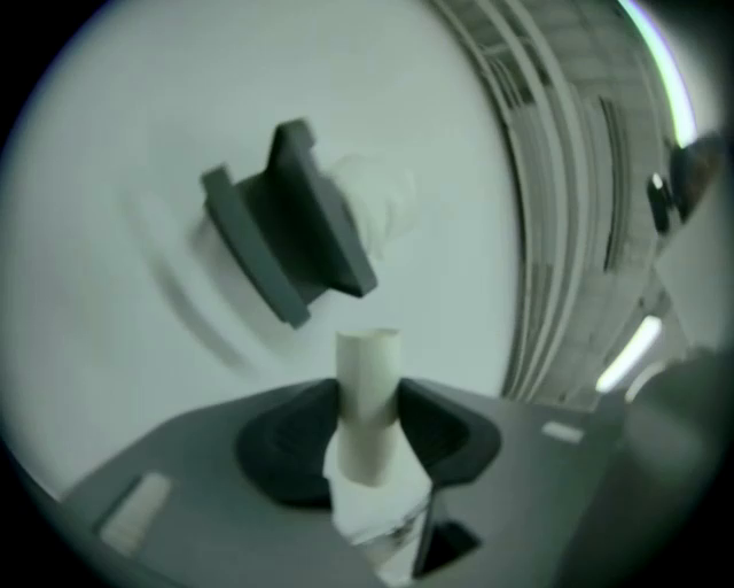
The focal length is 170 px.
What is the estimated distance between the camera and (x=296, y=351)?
0.230m

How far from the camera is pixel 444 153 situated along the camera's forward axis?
36.3cm

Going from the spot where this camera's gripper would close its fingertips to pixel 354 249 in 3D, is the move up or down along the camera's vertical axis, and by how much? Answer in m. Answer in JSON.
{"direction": "up", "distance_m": 0.091}

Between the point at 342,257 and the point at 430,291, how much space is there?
0.994 ft

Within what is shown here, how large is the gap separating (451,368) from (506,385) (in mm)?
3102

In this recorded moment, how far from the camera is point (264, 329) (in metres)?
0.200

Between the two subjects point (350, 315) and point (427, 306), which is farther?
point (427, 306)

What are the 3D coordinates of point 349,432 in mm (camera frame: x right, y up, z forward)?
(-13, -90, 93)

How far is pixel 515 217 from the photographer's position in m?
0.960

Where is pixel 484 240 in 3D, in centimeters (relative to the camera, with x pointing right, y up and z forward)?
(45.0, 20.3, 58.6)

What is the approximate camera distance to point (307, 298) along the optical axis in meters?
0.225

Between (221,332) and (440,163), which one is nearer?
(221,332)

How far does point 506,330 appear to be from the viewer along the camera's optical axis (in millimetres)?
1186

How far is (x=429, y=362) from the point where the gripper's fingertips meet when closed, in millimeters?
409

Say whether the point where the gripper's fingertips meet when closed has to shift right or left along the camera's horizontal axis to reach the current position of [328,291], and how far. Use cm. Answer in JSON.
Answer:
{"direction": "left", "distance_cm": 6.7}

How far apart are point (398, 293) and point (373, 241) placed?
179mm

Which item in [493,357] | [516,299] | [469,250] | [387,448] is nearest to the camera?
[387,448]

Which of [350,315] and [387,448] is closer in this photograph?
[387,448]

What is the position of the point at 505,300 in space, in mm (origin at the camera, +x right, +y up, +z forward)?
(891, -51, 961)

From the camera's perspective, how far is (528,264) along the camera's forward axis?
3.547 feet

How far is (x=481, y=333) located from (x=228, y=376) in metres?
0.897

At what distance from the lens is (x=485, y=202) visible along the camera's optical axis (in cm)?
56.3

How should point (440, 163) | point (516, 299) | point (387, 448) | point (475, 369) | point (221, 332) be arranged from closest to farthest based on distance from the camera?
1. point (387, 448)
2. point (221, 332)
3. point (440, 163)
4. point (475, 369)
5. point (516, 299)

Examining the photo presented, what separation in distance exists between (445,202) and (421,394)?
453mm

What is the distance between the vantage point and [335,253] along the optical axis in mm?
156

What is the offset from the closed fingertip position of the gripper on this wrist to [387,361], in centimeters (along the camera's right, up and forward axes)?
(0.2, 1.5, -1.8)

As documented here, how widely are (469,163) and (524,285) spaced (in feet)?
4.691
